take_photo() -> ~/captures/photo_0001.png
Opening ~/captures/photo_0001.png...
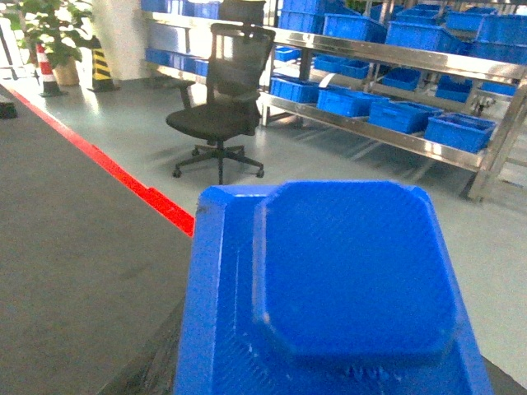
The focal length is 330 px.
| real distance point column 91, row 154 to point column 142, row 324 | 54cm. |
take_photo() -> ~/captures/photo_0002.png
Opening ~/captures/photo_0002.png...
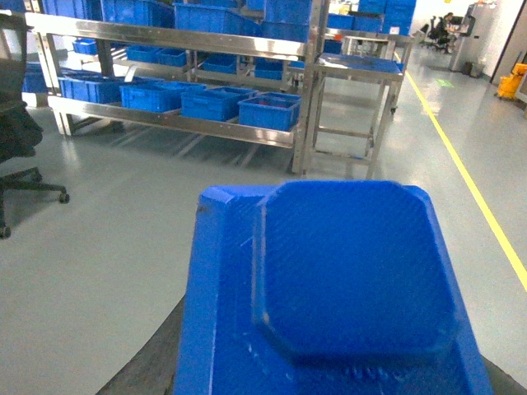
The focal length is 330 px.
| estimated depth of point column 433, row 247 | 6cm. |
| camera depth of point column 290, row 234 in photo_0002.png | 6cm. |
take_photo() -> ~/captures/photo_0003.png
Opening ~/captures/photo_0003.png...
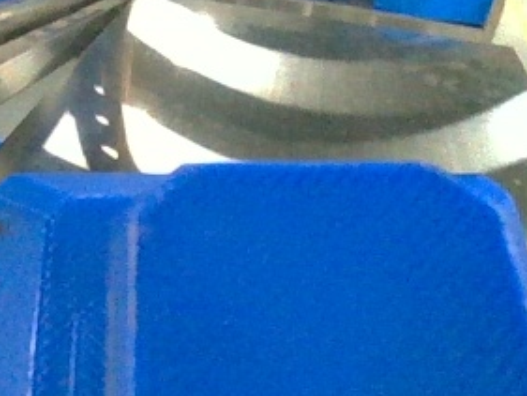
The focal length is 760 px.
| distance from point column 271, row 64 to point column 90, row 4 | 31cm. |
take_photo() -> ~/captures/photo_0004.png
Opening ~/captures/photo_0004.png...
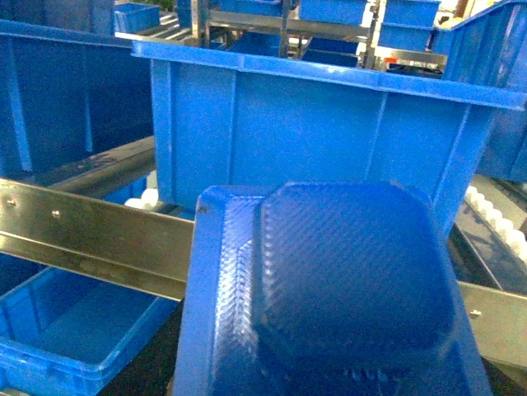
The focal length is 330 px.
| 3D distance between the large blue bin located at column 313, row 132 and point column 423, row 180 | 11cm. |
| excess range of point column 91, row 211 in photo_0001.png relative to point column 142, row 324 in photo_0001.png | 19cm. |
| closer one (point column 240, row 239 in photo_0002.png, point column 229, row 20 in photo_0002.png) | Point column 240, row 239 in photo_0002.png. |
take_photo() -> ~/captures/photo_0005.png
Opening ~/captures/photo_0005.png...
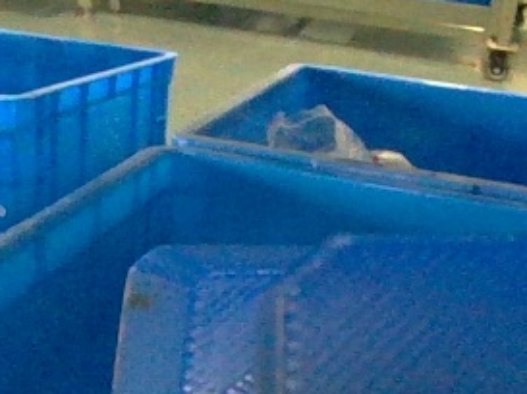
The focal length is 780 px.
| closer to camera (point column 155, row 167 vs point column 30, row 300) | Point column 30, row 300. |
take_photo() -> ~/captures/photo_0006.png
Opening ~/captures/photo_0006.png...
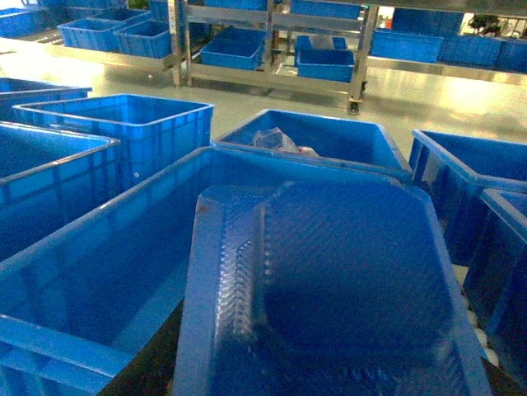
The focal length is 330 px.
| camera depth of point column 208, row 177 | 58cm. |
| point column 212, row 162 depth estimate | 58cm. |
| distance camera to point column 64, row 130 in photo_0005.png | 80cm. |
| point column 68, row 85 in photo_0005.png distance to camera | 79cm. |
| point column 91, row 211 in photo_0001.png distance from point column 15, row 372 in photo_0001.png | 30cm. |
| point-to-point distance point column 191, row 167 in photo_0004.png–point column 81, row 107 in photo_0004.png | 22cm. |
